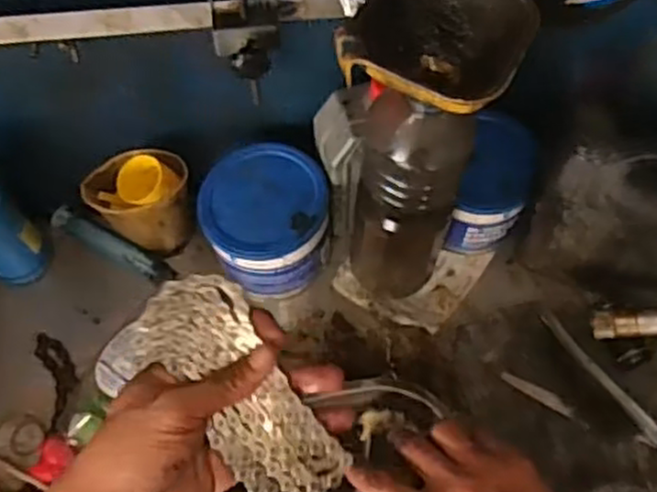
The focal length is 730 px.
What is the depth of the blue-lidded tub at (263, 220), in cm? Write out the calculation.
Edges: (265, 143), (265, 298)
Real size ≈ 13.0 cm
Apparent size = 298 - 143 = 155 px
Distance from the camera = focal length · real size / apparent size = 730 · 13.0 / 155 = 61.2 cm
